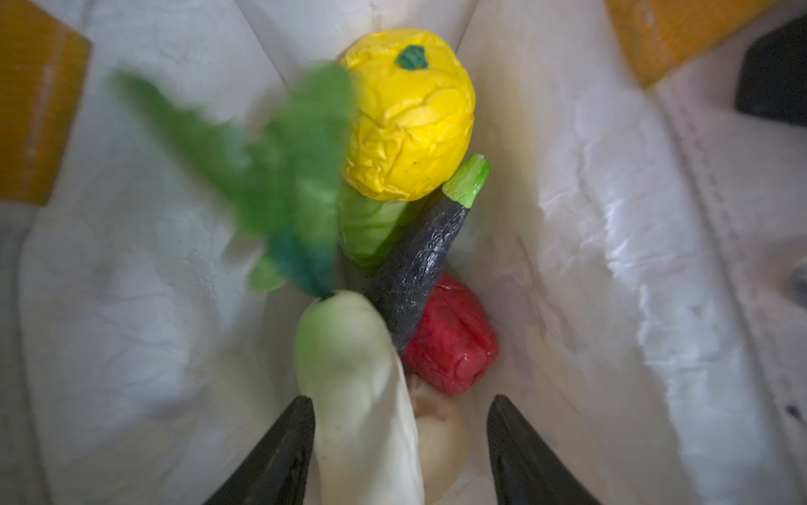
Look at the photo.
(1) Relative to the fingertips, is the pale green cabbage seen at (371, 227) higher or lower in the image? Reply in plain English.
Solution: The pale green cabbage seen at (371, 227) is higher in the image.
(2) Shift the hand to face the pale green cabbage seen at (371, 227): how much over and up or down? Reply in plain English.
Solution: 0.015 m to the left and 0.025 m up in the tool frame.
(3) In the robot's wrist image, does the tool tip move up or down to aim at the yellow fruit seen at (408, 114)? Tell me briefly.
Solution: Move the hand up.
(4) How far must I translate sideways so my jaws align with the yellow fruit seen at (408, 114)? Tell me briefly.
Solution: About 0.005 m to the right.
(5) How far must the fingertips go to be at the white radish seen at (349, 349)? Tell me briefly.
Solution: Approximately 0.037 m.
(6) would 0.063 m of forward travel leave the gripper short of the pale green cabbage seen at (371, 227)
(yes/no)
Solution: yes
